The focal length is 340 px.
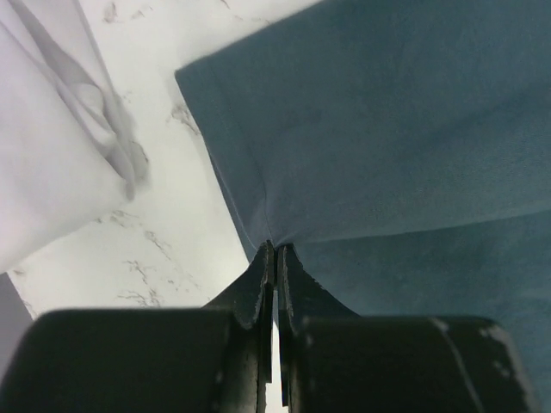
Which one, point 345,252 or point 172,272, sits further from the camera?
point 172,272

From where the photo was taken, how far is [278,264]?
116 millimetres

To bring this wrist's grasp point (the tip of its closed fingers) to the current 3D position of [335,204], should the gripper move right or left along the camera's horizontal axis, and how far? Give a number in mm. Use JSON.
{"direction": "right", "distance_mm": 33}

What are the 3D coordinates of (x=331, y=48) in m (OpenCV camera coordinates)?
(0.027, -0.085, 0.180)

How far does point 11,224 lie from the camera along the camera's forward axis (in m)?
0.203

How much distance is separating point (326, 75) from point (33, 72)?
0.160 metres

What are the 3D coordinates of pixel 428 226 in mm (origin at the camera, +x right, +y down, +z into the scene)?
(84, 11, 190)

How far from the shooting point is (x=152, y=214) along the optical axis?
0.225 m

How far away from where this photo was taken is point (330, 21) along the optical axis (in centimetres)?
17.7

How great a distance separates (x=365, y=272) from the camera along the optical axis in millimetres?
207

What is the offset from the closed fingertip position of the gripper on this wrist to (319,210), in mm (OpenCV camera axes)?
(24, -17, 43)

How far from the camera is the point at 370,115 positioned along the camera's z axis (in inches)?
7.20

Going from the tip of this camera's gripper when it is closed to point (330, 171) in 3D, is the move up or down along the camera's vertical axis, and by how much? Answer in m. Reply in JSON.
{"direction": "up", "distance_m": 0.039}

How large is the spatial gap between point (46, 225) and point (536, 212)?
0.280 m

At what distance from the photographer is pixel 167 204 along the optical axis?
0.221m

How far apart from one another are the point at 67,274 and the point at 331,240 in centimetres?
19.9

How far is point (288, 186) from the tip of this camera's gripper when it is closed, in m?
0.055

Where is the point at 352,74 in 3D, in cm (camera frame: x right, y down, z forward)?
(3.9, -7.2, 18.1)

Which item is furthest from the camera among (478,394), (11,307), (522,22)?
(11,307)

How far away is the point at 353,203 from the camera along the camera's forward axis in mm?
189

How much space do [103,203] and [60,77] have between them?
3.06 inches

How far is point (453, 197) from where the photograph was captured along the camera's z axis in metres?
0.182

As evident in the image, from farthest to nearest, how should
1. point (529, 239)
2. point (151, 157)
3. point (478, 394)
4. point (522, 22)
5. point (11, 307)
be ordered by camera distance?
point (11, 307), point (151, 157), point (529, 239), point (522, 22), point (478, 394)

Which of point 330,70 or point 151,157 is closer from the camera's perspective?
point 330,70

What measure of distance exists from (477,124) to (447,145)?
0.018 metres

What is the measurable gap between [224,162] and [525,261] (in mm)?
180
